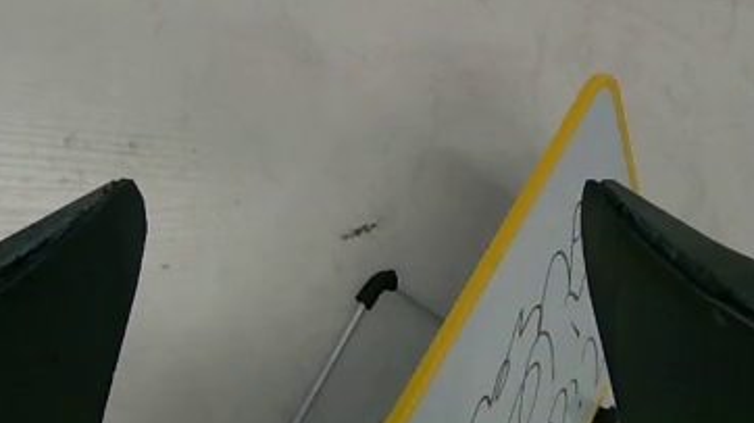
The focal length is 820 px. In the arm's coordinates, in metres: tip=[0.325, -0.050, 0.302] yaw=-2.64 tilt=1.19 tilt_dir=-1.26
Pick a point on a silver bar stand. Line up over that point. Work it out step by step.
Silver bar stand: at (315, 396)
Where the gripper would land: (135, 276)
Gap right in the picture ~ 0.096 m
Gap up in the picture ~ -0.058 m
Picture right, in the arm's axes = (cos(yaw), sin(yaw)) = (cos(-2.64), sin(-2.64)) = (-0.877, -0.481)
Picture up, in the arm's axes = (-sin(yaw), cos(yaw)) = (0.481, -0.877)
Move = gap right * picture right + gap up * picture up = 0.096 * (-0.877, -0.481) + (-0.058) * (0.481, -0.877) = (-0.112, 0.005) m
New position = tip + move = (0.325, -0.050) + (-0.112, 0.005) = (0.213, -0.045) m
Length of the move = sqrt((-0.112)**2 + 0.005**2) = 0.112 m
Lined up before the move (within 0.02 m)? 0.112 >= 0.02, so no
